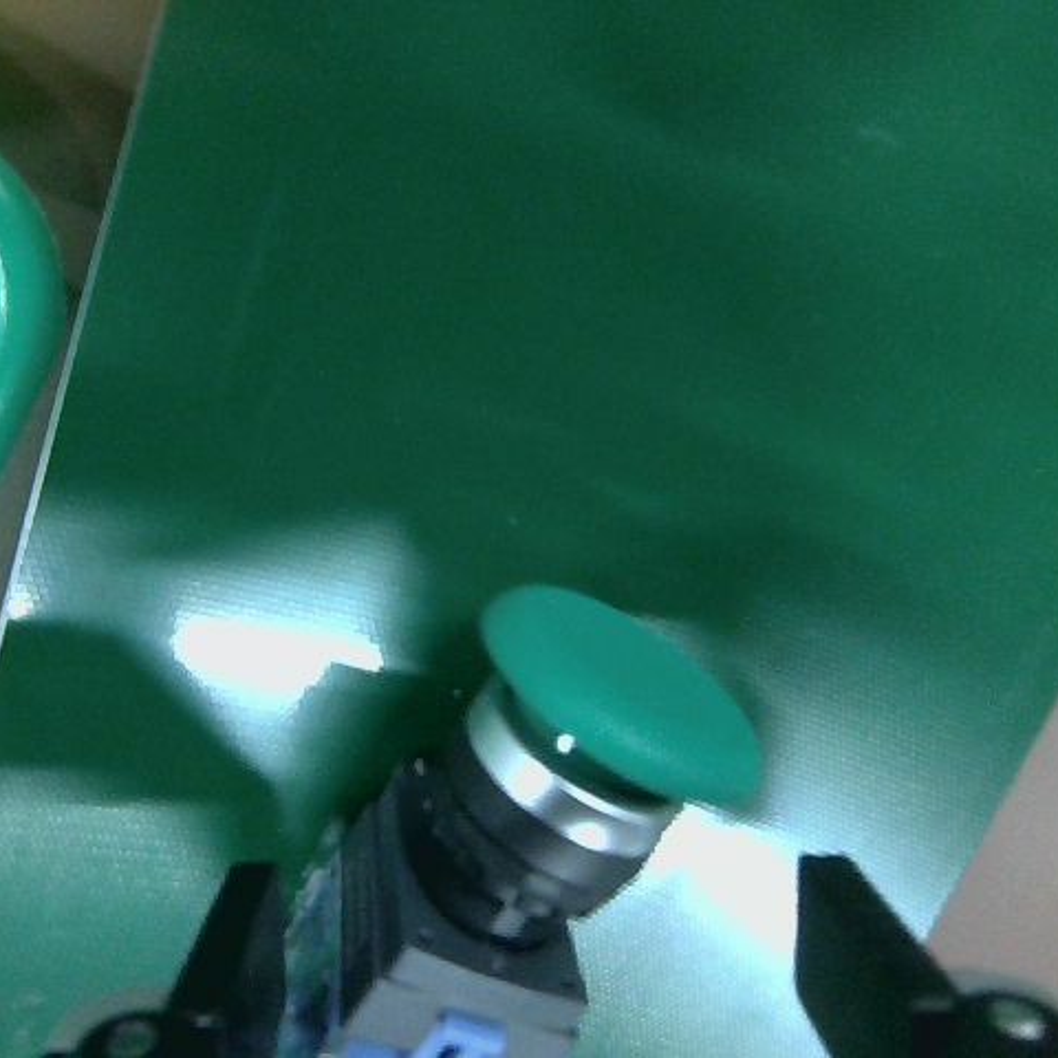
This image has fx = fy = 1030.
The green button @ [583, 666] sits 5.0 in from the camera.
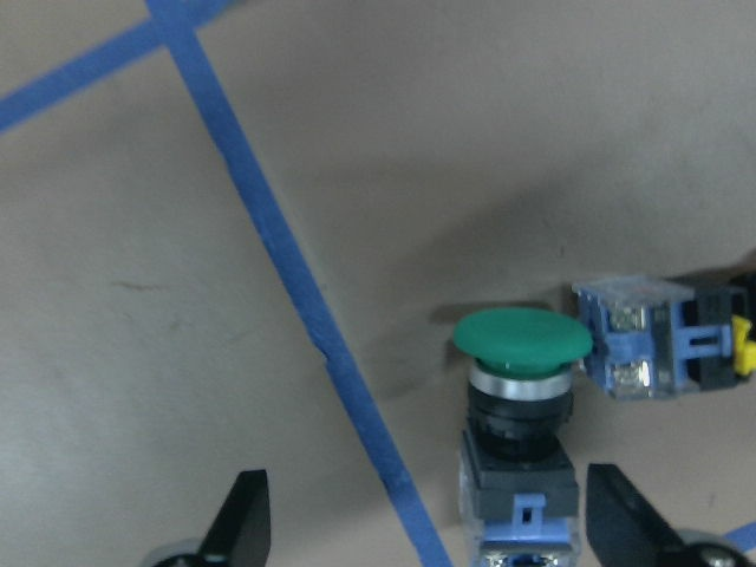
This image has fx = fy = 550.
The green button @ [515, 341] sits 5.8 in from the camera.
